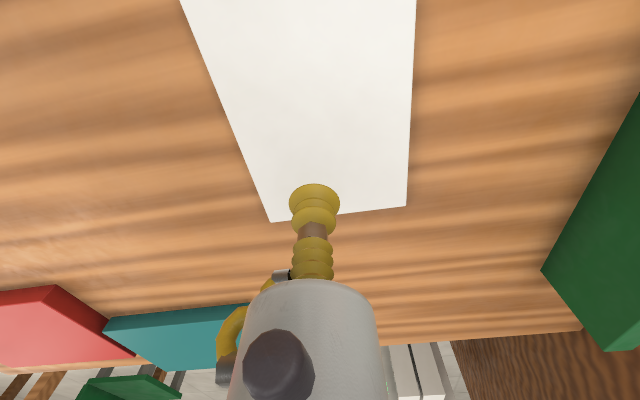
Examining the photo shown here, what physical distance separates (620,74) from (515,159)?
9.3 centimetres

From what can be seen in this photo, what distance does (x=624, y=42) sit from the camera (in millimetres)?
196

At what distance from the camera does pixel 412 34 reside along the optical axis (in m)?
0.187

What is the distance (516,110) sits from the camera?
22.9 cm

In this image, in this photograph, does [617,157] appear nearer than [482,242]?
Yes

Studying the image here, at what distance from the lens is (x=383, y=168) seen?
0.259 m

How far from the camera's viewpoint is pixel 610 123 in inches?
9.31

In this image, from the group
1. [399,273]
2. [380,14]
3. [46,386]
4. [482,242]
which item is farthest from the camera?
[46,386]

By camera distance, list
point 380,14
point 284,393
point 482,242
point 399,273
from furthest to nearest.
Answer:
point 399,273 > point 482,242 > point 380,14 > point 284,393

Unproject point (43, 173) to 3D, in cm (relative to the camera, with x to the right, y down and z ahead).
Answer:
(-29.4, -2.8, 27.3)

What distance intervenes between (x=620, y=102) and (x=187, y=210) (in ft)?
1.440

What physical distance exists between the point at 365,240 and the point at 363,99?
0.609ft

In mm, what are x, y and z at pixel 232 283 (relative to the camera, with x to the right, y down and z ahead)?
(-137, 131, 402)

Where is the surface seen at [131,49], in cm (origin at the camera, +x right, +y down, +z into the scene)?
(-14.7, -11.7, 20.0)

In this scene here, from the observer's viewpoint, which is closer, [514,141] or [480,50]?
[480,50]

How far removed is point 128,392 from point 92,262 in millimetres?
1953

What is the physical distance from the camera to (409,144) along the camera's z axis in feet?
0.822

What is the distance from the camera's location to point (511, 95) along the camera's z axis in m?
0.221

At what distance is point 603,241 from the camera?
0.272 metres

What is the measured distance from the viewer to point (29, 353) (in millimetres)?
503

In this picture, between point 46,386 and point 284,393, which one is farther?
point 46,386

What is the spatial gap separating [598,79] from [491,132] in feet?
0.273

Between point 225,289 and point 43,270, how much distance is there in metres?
0.264
